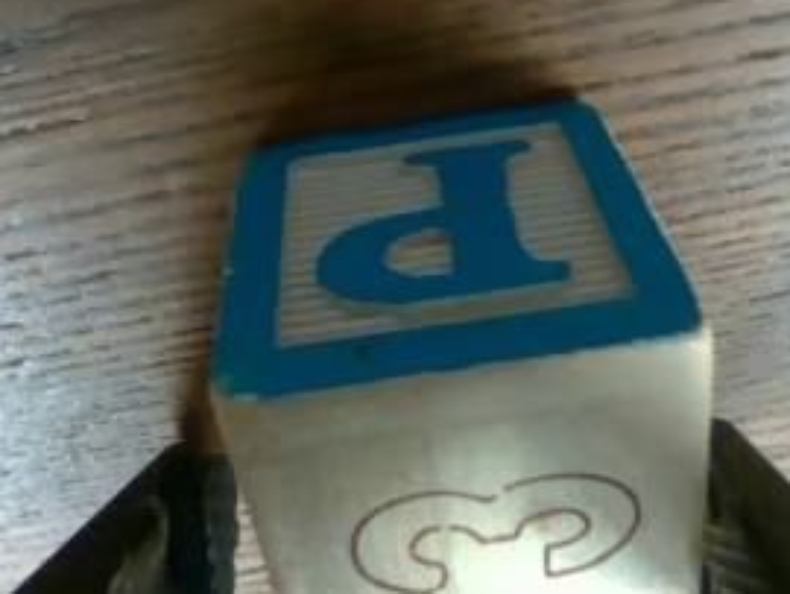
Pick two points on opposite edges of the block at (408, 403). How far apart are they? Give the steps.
Actual size ≈ 3.1 cm
Edge pixels: (224, 430), (708, 361)
Size in pixels = √((708 - 224)² + (430 - 361)²) = 489 px
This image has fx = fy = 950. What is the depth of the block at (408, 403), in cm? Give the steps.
Distance = focal length × actual size / size in pixels = 950 × 3.1 / 489 = 6.0 cm
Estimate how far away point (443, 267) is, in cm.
6.6
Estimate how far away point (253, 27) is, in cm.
7.4
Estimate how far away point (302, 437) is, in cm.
6.1
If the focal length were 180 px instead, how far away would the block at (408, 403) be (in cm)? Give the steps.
Distance = focal length × actual size / size in pixels = 180 × 3.1 / 489 = 1.1 cm
